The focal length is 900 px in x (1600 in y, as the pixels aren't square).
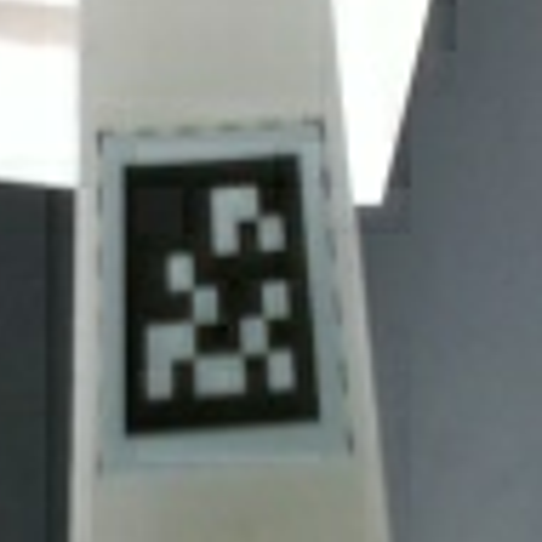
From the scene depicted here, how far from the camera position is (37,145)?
17.5 cm

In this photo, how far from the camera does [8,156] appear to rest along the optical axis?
17.4cm

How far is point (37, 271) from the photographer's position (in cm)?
23.0

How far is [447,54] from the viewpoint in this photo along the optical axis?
21.2cm

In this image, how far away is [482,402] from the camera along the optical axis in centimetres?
26.7

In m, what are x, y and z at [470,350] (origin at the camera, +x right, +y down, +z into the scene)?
(0.055, 0.013, 0.257)

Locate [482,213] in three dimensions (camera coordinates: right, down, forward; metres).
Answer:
(0.053, -0.008, 0.235)

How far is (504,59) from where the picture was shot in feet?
0.70

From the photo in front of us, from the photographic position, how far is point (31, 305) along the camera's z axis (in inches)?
9.27

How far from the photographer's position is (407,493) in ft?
0.94

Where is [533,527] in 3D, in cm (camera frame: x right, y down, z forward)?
(8.4, 4.7, 29.7)

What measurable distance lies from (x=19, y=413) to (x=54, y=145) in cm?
9.2

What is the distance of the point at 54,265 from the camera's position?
0.23 m
